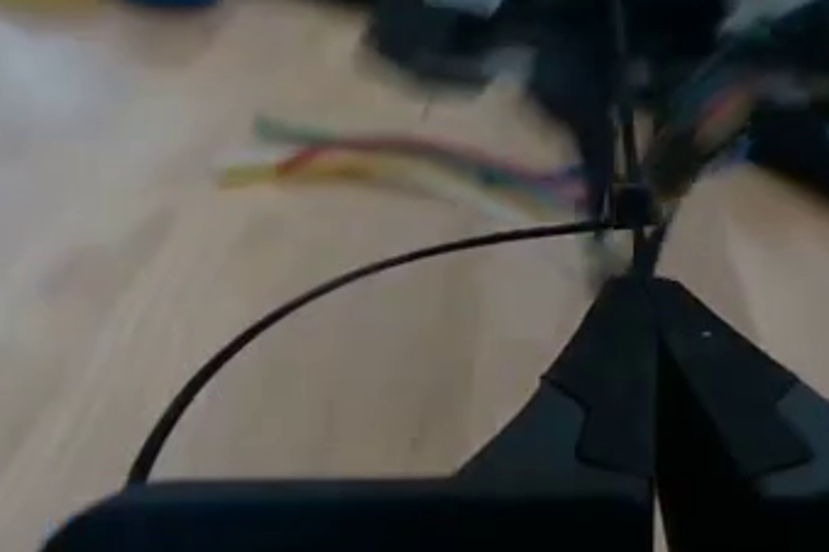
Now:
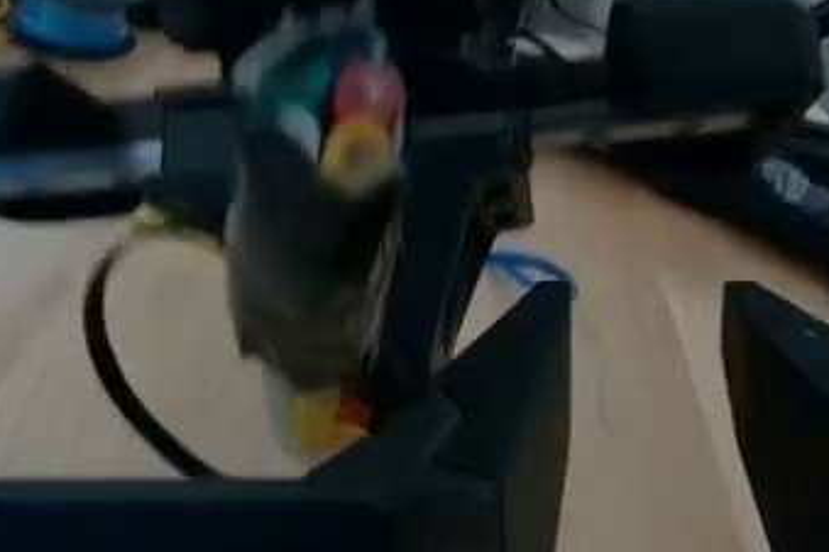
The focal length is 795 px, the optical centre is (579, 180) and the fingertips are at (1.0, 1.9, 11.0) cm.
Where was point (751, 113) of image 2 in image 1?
[826, 75]
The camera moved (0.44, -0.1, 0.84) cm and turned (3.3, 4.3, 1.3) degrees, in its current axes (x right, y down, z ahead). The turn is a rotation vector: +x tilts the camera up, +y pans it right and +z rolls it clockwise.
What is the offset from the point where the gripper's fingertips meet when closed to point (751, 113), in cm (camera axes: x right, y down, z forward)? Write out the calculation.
In image 1: (826, 75)
Lens distortion: small, but the parallax is too slight for a reliable depth
Estimated depth: about 16.4 cm
Right of the camera = (x - centre x) * depth / focal length = (751 - 579) * 16.4 / 795 = 3.5 cm
Down from the camera = (y - centre y) * depth / focal length = (113 - 180) * 16.4 / 795 = -1.4 cm
Offset = (right, down, depth) - fingertips = (3.5, -1.4, 16.4) - (1.0, 1.9, 11.0) = (2.5, -3.3, 5.4) cm
Between the fingers? no
